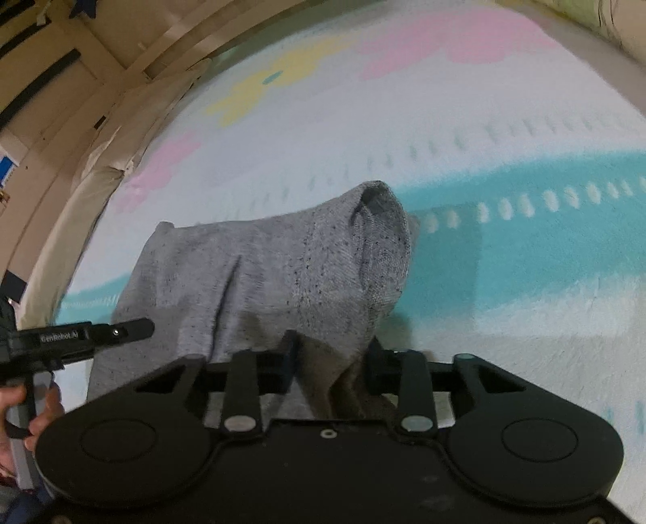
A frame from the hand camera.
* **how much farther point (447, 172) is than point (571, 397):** 10.8 cm
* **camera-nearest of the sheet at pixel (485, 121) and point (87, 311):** the sheet at pixel (485, 121)
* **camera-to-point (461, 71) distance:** 27.1 cm
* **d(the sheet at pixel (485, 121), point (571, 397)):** 22.4 cm
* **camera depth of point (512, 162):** 18.4 cm
